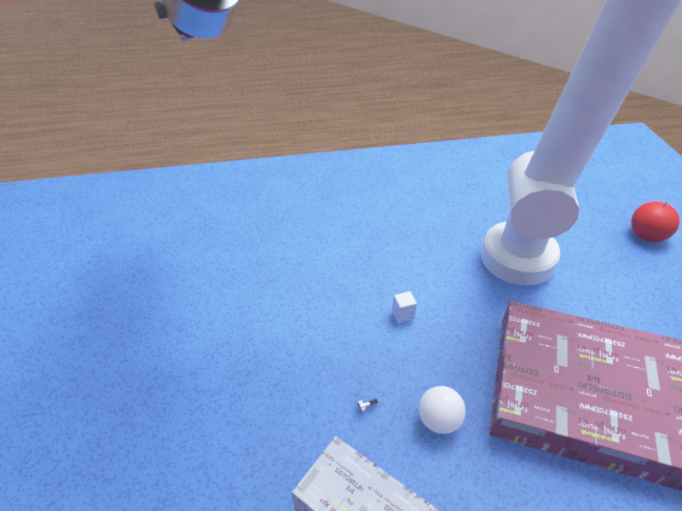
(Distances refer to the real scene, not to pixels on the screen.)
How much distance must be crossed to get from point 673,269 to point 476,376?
14.50 inches

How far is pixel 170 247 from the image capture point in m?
0.75

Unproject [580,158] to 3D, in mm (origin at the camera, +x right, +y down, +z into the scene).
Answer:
(275, -111, 572)

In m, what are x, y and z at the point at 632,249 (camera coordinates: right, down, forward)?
(0.442, -0.008, 0.753)

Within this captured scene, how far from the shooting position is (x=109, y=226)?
787 millimetres

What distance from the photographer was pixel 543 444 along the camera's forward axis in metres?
0.53

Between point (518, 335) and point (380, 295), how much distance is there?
18.9 centimetres

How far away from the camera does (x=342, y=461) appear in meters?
0.45

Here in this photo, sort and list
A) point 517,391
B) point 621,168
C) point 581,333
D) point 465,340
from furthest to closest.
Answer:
point 621,168 > point 465,340 > point 581,333 > point 517,391

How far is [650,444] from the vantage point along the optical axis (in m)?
0.50

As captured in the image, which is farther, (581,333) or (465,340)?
(465,340)

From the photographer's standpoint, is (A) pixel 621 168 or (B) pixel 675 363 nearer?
(B) pixel 675 363

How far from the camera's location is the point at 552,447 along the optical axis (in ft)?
1.72

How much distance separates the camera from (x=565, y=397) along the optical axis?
532 mm

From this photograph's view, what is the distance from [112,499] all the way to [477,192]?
26.79 inches

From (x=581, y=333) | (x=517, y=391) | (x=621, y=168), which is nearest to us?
(x=517, y=391)

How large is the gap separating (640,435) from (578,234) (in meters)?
0.35

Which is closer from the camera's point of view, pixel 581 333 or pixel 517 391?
pixel 517 391

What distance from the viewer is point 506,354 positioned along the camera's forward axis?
0.57 m

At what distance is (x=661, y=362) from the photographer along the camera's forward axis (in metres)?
0.56

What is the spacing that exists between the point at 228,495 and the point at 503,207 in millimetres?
595

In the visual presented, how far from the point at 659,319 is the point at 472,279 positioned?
0.24 metres

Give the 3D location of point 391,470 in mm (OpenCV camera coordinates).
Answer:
(53, 225, 519)
